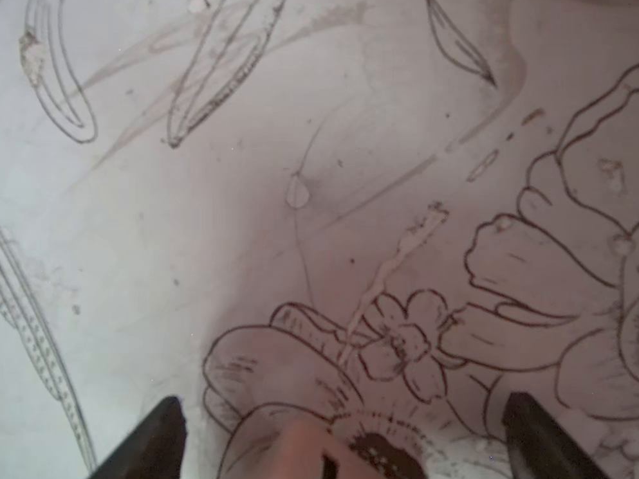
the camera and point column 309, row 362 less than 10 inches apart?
yes

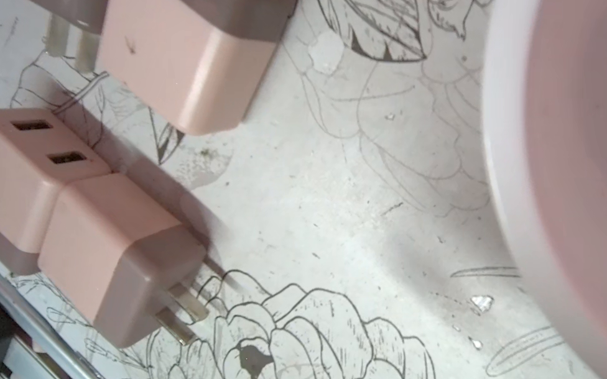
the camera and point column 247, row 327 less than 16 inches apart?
yes

